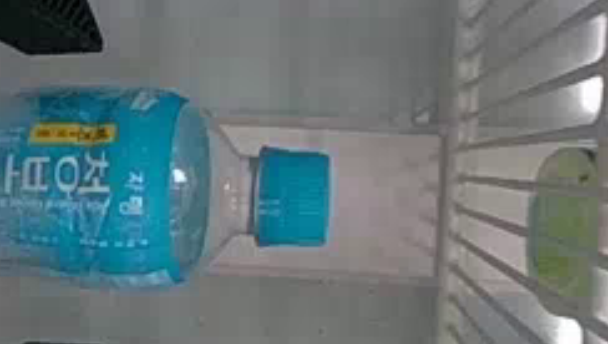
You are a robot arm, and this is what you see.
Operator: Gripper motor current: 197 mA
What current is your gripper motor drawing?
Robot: 197 mA
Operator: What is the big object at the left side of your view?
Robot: It's a clear plastic bottle with a printed label wrapped around it.
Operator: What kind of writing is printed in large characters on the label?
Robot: The large white characters on the label are Korean writing.
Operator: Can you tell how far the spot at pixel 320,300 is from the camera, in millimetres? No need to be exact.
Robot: 330
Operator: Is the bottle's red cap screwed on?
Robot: The cap is on the bottle, but it's blue rather than red.
